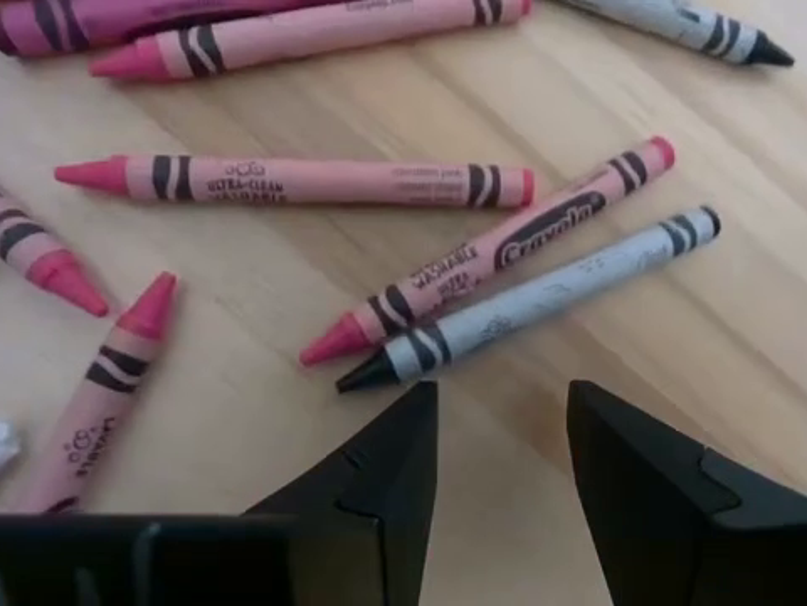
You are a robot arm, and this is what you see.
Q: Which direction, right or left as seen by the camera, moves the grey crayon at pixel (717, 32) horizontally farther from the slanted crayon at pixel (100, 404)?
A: right
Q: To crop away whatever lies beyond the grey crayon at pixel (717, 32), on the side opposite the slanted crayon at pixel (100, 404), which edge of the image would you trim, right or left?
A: right
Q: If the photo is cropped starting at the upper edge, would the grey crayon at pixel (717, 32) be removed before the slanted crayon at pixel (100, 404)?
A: yes
